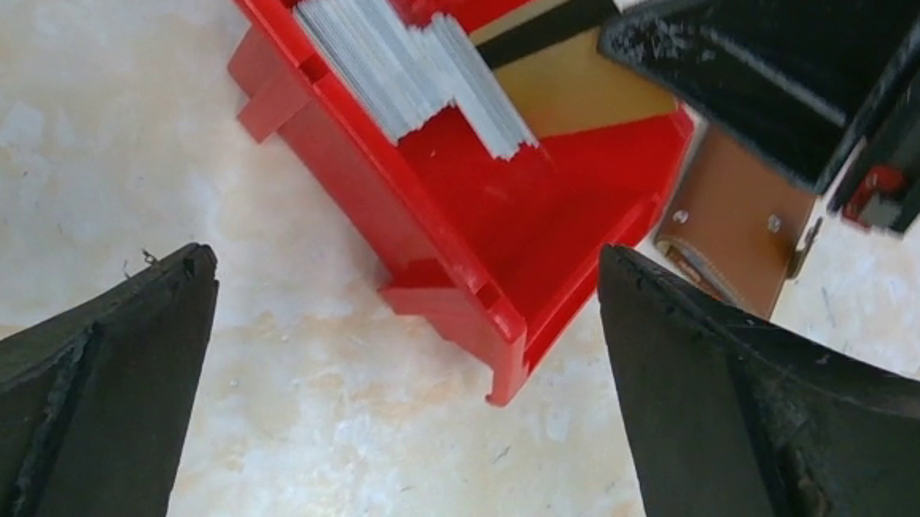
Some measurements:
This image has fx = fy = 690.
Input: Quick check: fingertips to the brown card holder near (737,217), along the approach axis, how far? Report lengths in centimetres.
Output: 13.3 cm more.
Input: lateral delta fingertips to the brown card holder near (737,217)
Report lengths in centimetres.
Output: 17.4 cm to the right, approximately.
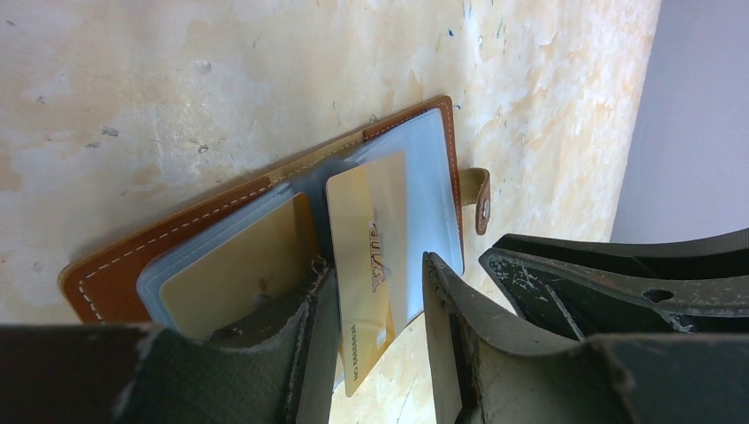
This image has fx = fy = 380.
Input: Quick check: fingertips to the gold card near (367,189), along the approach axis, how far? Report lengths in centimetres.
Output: 1.4 cm more.
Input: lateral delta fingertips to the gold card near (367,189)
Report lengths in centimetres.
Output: 0.5 cm to the left, approximately.
